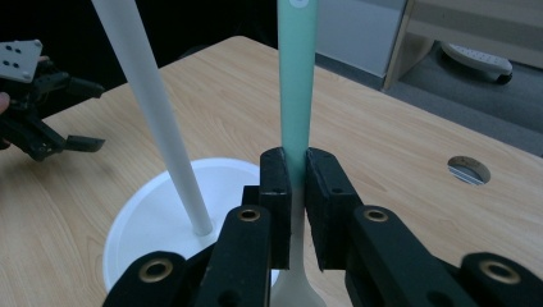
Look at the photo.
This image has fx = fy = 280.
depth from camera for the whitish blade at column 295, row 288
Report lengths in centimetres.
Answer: 13 centimetres
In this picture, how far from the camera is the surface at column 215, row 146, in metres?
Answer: 0.41 metres
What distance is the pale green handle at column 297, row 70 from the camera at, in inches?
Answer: 3 inches
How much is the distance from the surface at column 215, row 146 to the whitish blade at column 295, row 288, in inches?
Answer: 12 inches
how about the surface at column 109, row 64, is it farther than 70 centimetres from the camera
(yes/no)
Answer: Yes
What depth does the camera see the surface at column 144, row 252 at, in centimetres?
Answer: 28 centimetres
